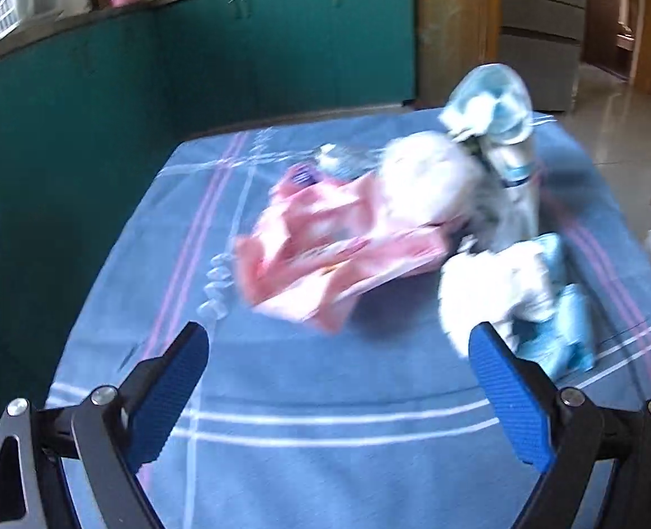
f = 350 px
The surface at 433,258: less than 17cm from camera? No.
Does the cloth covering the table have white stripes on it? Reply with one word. Yes
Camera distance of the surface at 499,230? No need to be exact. Approx. 23cm.
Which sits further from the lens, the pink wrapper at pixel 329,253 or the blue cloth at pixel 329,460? The pink wrapper.
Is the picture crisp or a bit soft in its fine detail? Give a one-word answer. Soft
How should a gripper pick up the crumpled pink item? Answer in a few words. Pinch a raised fold gently
